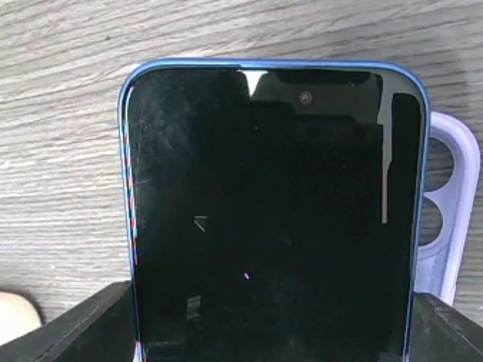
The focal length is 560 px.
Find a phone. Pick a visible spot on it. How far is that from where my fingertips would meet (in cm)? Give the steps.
Where the fingertips would meet: at (270, 307), depth ≈ 14.9 cm
Phone: at (273, 175), depth ≈ 13.1 cm
Ahead = object depth − fingertip depth = 13.1 − 14.9 = -1.8 cm
Right of the fingertips ≈ 0.1 cm
Down from the fingertips ≈ -3.3 cm
Distance = √(ahead² + right² + down²) = √((-1.8)² + 0.1² + (-3.3)²) = 3.8 cm
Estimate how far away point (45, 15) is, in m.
0.212
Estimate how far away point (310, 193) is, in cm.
13.2
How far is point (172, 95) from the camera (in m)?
0.128
